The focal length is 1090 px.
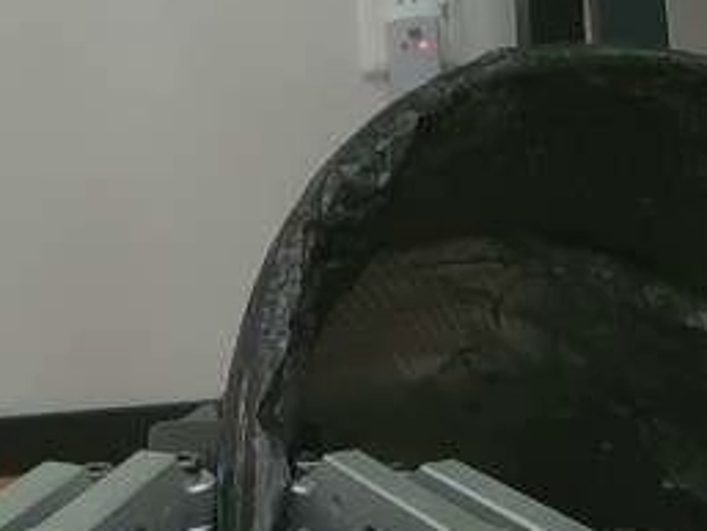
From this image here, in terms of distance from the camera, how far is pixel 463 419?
28.4cm

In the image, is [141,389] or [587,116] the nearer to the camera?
[587,116]

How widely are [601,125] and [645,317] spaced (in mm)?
58

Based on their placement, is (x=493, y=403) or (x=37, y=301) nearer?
(x=493, y=403)

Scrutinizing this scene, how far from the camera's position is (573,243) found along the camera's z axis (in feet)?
0.946

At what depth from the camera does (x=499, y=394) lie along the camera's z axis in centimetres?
28.7

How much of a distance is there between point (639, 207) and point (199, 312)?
0.747m

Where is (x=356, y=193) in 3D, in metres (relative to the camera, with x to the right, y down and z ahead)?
(0.000, -0.013, 0.204)

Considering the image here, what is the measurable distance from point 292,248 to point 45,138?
79.5 centimetres

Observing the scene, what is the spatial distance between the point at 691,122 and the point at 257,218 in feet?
2.385

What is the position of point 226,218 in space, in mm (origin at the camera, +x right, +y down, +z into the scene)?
(-115, -42, 972)

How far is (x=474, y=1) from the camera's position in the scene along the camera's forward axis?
0.940 m

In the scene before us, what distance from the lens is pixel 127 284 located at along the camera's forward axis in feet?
3.220

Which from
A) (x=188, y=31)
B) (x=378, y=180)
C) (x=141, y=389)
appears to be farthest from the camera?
(x=141, y=389)

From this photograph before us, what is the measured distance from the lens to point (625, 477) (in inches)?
11.61

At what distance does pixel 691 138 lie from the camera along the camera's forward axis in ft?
0.880

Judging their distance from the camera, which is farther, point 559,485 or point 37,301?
point 37,301

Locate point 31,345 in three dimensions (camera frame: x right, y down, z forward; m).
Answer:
(-0.301, 0.076, 0.990)

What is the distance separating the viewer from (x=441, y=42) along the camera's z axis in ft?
3.089

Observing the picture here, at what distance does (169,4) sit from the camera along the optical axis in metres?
0.913

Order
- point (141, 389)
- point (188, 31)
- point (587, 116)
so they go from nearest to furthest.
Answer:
point (587, 116)
point (188, 31)
point (141, 389)

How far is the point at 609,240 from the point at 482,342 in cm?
4.1

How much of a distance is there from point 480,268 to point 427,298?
0.65 inches
